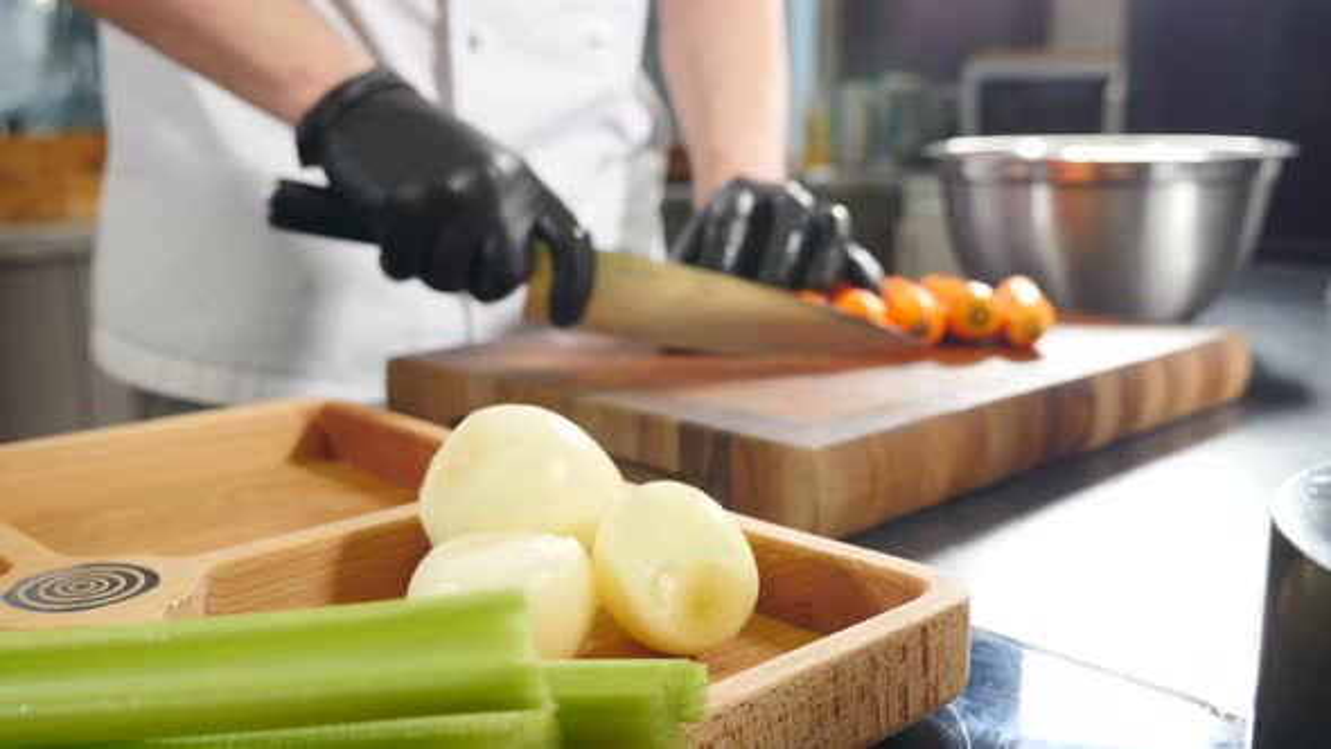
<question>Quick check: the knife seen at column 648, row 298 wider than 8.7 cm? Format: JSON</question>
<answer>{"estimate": false}</answer>
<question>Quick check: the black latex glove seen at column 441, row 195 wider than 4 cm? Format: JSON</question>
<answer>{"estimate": true}</answer>
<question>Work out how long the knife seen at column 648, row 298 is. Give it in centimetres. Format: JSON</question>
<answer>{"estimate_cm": 34.5}</answer>
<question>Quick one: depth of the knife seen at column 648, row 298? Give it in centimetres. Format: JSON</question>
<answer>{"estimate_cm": 103.8}</answer>
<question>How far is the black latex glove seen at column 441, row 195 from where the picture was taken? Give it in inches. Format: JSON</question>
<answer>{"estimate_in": 38.8}</answer>
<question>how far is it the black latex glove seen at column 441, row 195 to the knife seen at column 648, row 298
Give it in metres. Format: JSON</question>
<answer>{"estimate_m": 0.125}</answer>
